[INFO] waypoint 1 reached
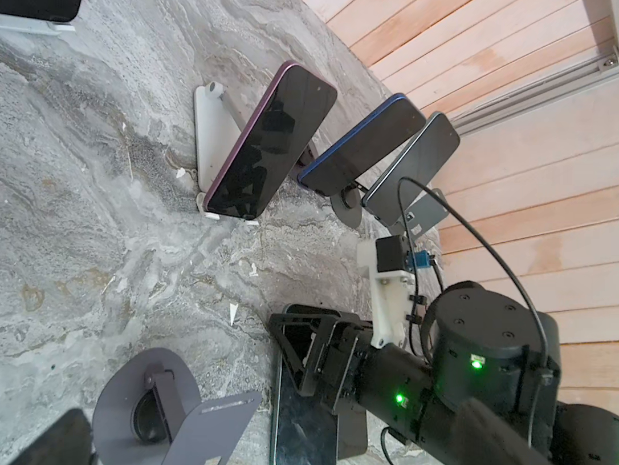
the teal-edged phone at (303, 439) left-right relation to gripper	Right
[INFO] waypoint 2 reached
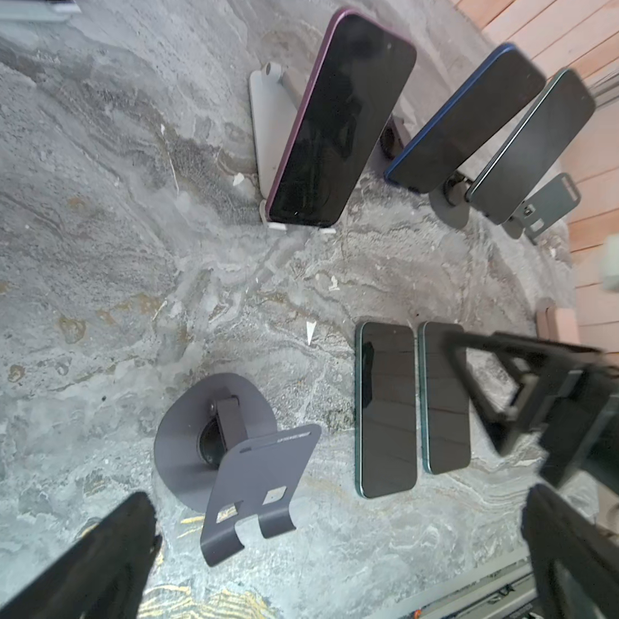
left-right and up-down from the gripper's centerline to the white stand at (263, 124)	Left by 2.4 inches / up by 2.6 inches
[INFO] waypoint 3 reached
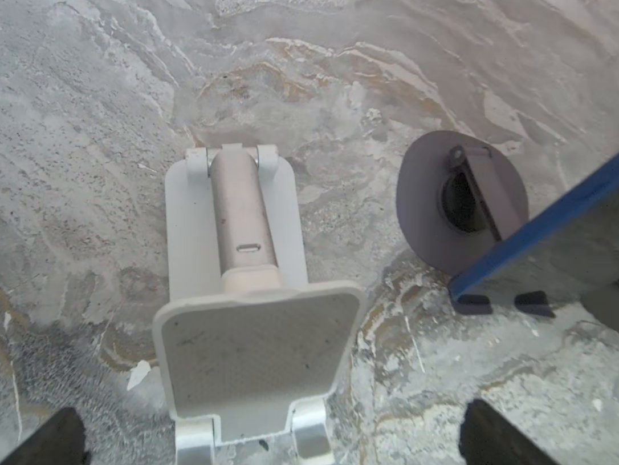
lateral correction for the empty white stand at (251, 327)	Left by 0.2 inches
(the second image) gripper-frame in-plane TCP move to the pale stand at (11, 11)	Left by 7.6 inches / up by 5.1 inches
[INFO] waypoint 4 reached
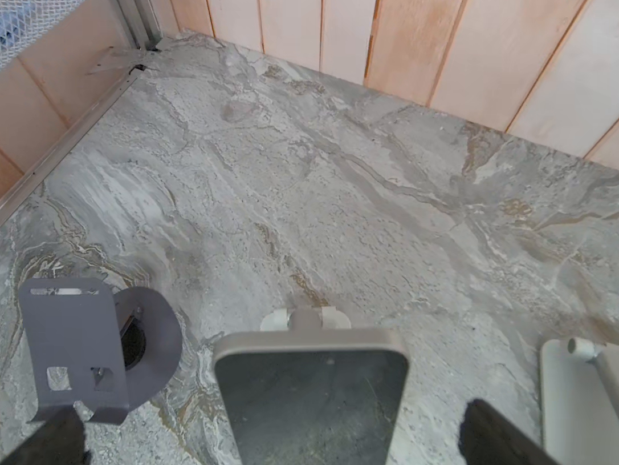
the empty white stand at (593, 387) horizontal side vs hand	Right
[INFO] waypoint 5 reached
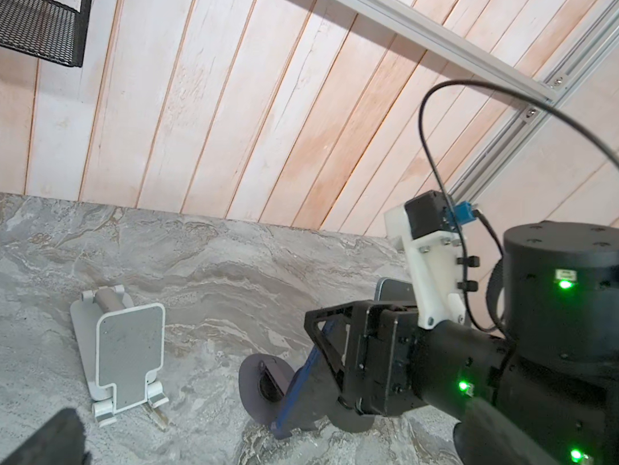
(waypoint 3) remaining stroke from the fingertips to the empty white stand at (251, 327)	1.0 inches
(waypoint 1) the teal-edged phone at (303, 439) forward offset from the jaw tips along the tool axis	7.0 inches
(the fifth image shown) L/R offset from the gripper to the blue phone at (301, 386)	Right by 1.3 inches
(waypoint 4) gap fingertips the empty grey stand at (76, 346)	7.0 inches
